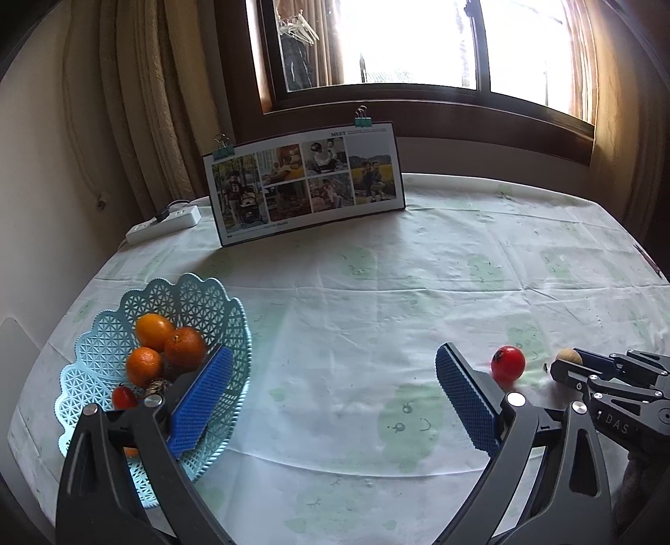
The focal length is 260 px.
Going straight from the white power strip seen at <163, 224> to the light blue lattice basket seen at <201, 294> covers 0.335 meters.
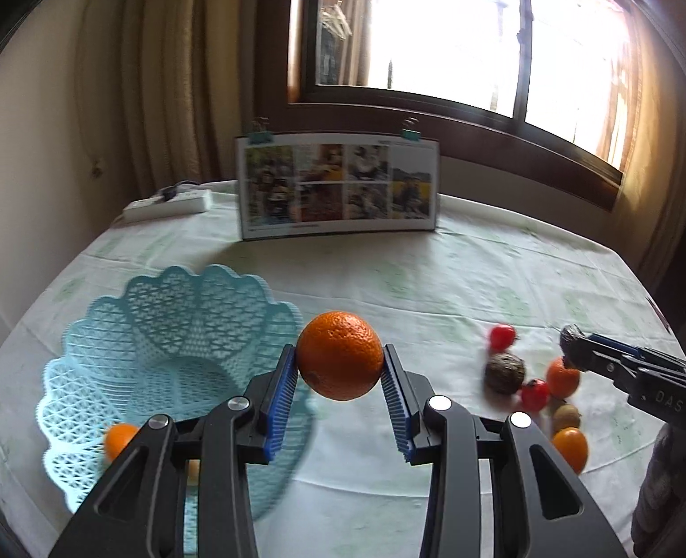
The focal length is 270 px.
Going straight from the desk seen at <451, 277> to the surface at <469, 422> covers 0.272 meters.
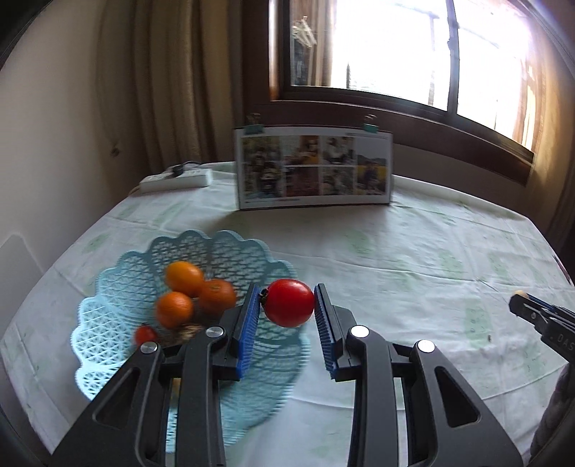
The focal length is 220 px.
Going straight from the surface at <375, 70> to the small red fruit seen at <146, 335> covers 1.062 meters.
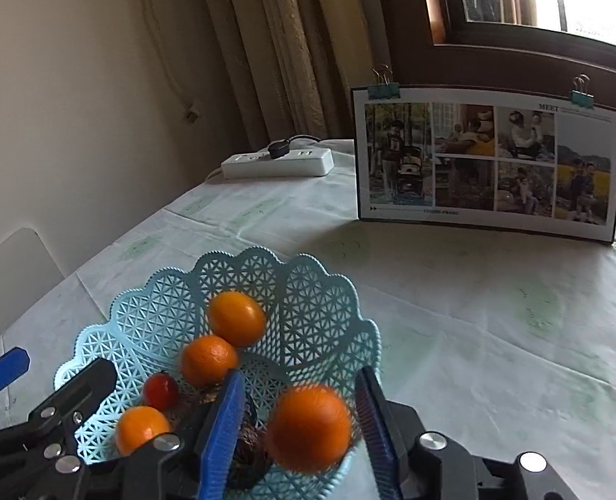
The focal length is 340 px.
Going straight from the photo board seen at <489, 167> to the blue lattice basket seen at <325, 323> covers 0.230 meters.
